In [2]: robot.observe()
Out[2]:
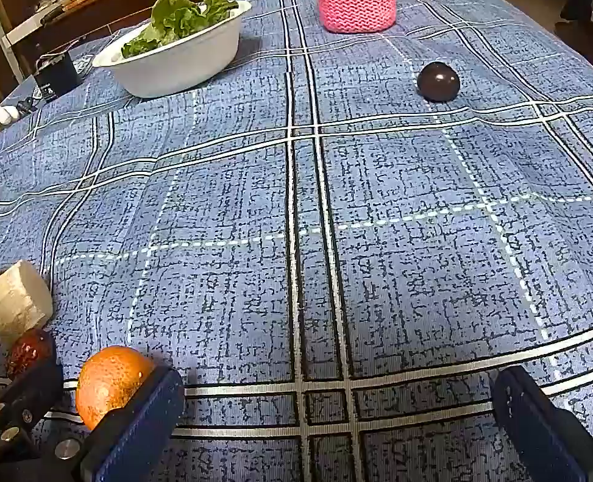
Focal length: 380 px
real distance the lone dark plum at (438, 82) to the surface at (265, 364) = 7.6 inches.
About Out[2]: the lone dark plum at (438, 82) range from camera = 8.2 inches.
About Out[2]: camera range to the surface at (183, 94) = 10.1 inches.
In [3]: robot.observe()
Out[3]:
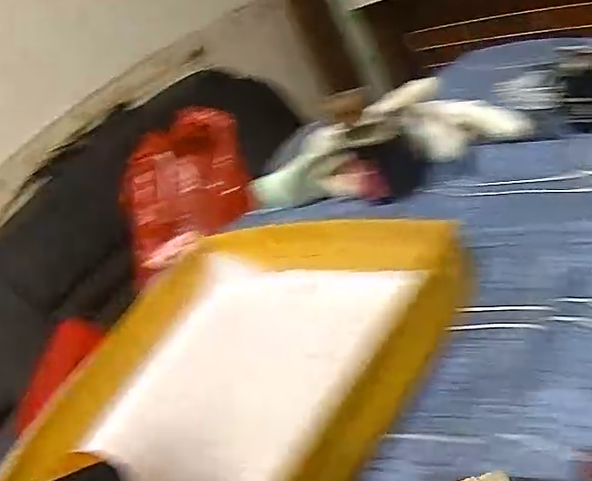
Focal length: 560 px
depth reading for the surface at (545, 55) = 23.8 inches.
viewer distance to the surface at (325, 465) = 8.2 inches.
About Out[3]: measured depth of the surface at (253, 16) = 71.9 inches.
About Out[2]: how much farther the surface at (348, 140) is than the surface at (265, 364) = 3.1 inches.
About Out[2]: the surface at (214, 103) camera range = 10.0 inches.
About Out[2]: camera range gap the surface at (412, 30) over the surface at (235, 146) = 3.4 inches.
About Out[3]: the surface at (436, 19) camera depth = 51.4 inches.
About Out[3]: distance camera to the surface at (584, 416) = 7.3 inches.
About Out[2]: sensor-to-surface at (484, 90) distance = 8.5 inches.
